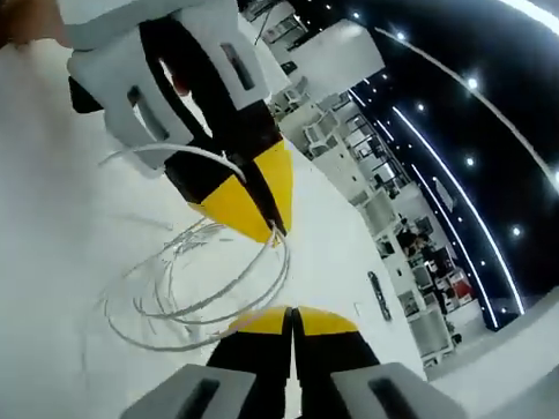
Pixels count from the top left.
- Of the spot at pixel (330, 189) and the spot at pixel (265, 334), which one is farther from the camera? Tell me briefly.
- It would be the spot at pixel (330, 189).
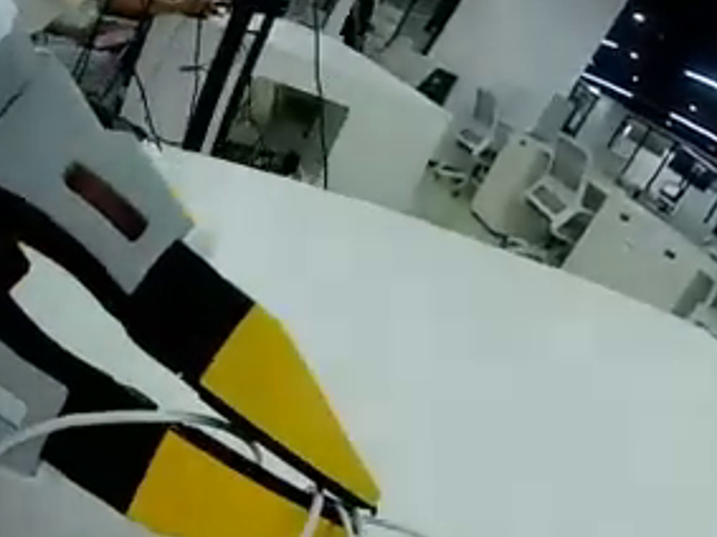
- Of the spot at pixel (601, 264) and the spot at pixel (203, 186), which one is farther from the camera? Tell me briefly.
- It would be the spot at pixel (601, 264).
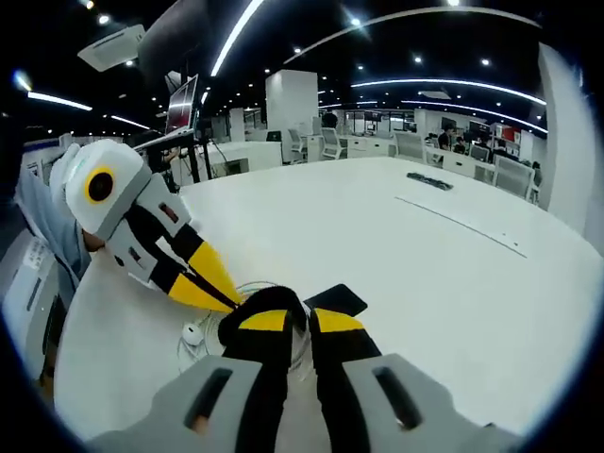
- Of the spot at pixel (192, 263) and the spot at pixel (252, 90), which one is farther from the camera? Tell me briefly.
- It would be the spot at pixel (252, 90).
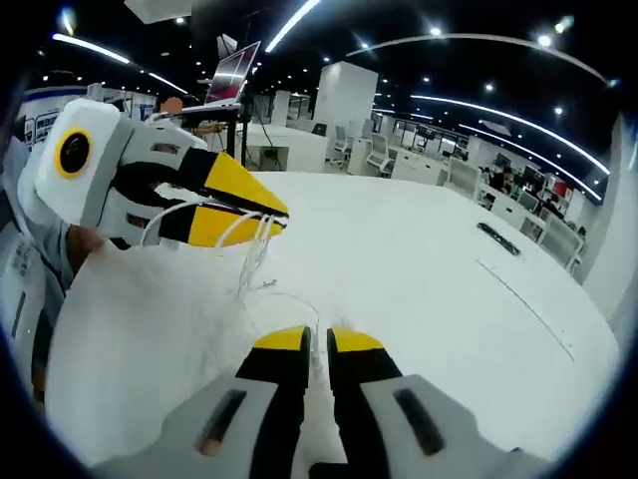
- Of the spot at pixel (416, 312) and the spot at pixel (435, 222), which one is farther from the camera? Tell me briefly.
- It would be the spot at pixel (435, 222).
